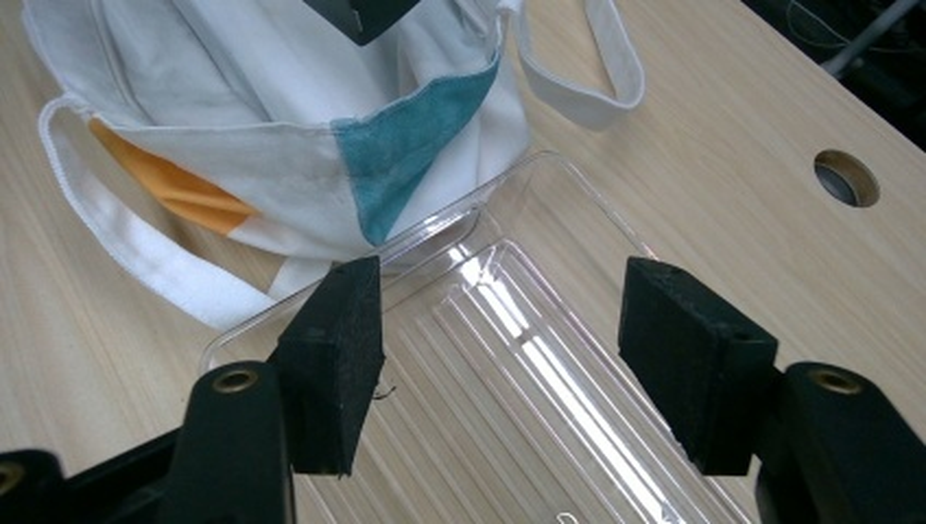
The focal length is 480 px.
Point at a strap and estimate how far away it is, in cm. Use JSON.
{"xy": [195, 284], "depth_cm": 19.6}
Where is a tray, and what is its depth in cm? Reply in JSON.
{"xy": [516, 431], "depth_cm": 22.4}
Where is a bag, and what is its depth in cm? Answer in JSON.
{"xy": [304, 138], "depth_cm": 16.8}
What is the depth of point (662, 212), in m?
0.30
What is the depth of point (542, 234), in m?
0.28
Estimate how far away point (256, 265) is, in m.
0.24
